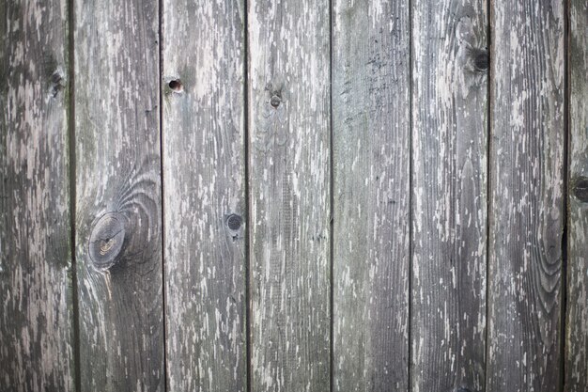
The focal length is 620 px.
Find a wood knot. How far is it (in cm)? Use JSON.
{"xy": [107, 241], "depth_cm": 69.9}
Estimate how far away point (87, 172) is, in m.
0.697
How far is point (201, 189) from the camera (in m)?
0.696
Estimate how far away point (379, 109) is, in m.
0.703
